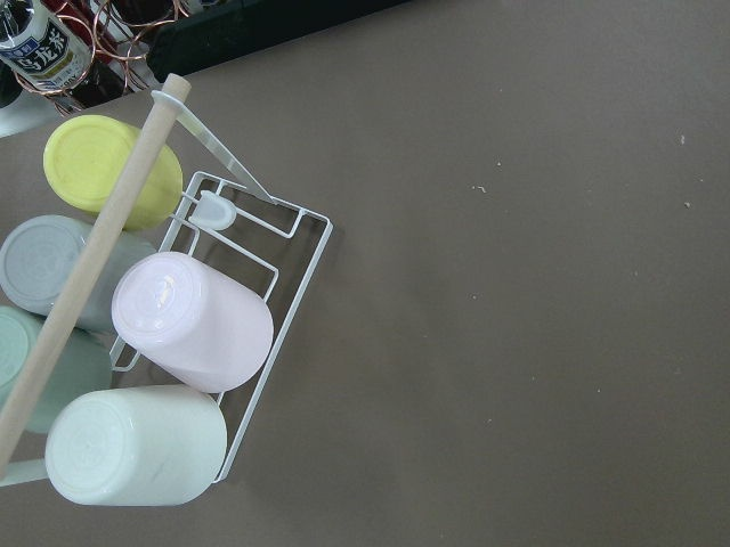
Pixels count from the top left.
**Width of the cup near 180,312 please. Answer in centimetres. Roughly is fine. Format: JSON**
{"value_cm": 6}

